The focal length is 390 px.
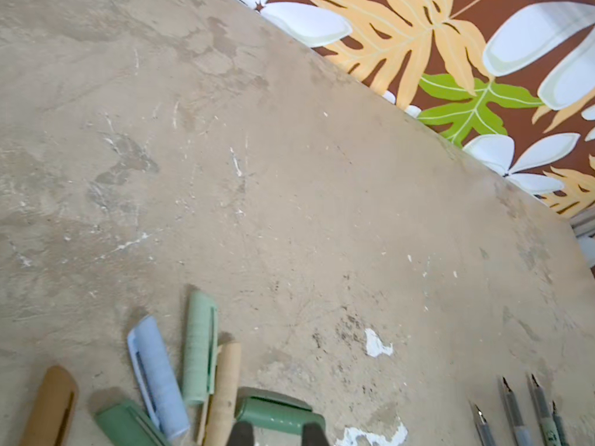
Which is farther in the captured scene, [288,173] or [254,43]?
[254,43]

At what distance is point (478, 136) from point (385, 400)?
47.8 cm

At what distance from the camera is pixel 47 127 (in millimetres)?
229

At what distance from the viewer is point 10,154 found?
21.0 cm

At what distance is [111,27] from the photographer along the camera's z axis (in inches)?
11.66

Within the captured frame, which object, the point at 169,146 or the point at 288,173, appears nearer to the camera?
the point at 169,146

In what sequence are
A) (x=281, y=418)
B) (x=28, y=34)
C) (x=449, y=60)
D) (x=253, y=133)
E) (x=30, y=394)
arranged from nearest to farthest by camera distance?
(x=30, y=394)
(x=281, y=418)
(x=28, y=34)
(x=253, y=133)
(x=449, y=60)

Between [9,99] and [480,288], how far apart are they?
0.457 metres

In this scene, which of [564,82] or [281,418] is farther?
[564,82]

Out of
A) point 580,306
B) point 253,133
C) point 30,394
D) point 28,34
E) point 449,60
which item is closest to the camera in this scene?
point 30,394

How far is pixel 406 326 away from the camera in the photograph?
1.132ft

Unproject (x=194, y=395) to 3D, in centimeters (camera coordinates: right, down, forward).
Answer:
(-5.4, 8.4, 20.1)

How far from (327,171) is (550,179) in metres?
0.535

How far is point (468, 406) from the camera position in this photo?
346 mm

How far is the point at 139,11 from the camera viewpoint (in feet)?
1.061

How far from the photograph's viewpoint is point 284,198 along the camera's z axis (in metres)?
0.325

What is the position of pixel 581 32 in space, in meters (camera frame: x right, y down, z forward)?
(0.349, -0.220, 0.506)

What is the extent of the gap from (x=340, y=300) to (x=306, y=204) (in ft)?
0.267

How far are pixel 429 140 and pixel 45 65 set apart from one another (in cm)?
45.9

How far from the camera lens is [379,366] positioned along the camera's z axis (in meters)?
0.304

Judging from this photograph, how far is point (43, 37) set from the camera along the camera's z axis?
0.257 meters

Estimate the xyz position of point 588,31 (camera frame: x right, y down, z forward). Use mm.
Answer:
(355, -220, 505)

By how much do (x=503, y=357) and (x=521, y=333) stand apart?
0.203ft
